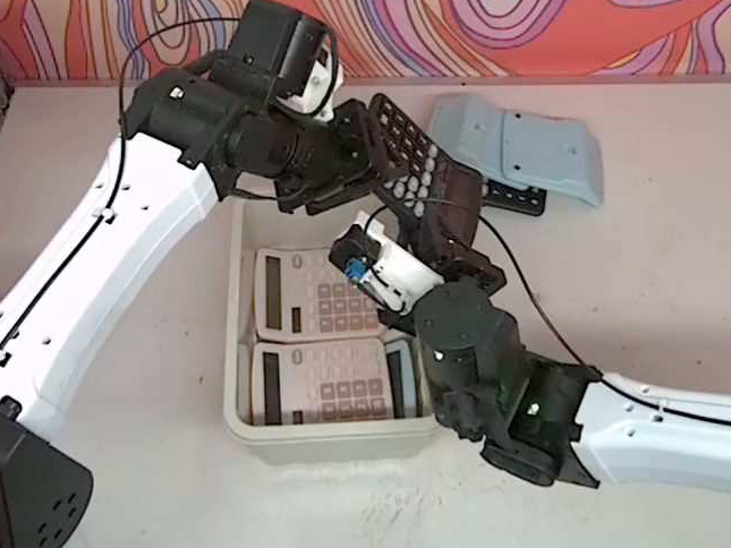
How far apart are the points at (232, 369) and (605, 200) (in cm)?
56.2
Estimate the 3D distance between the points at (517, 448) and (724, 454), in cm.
14.4
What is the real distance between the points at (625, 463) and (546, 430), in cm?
5.7
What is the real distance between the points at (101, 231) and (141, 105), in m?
0.090
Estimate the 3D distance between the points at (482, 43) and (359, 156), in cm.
60.9
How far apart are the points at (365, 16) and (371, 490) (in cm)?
63.8
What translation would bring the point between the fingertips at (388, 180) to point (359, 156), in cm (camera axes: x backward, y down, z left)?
10.3, -2.1, 2.6
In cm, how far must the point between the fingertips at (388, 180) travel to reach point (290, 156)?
15.9
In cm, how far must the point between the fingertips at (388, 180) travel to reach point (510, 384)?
22.7
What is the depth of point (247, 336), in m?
0.933
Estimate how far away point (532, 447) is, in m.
0.590
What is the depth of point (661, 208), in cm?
108.8
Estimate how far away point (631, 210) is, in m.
1.083
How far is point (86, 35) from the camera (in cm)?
119.5
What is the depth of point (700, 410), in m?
0.527
